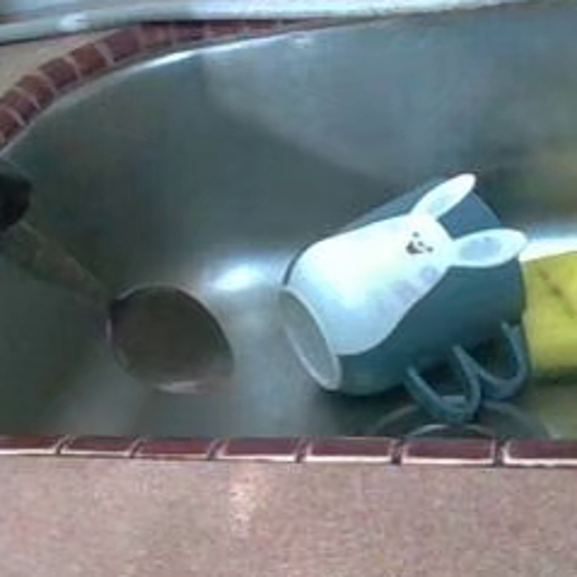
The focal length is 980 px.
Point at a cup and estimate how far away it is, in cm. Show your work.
Pixel: (411, 295)
Endpoints: (313, 374), (518, 263)
Span in pixels = √((518 - 313)² + (374 - 263)²) = 233 px
Physical span ≈ 10.4 cm
Depth = focal length × physical span / span in pixels = 980 × 10.4 / 233 = 43.7 cm
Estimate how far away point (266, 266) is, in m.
0.534
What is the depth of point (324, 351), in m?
0.437
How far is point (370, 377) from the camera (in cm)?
43.5
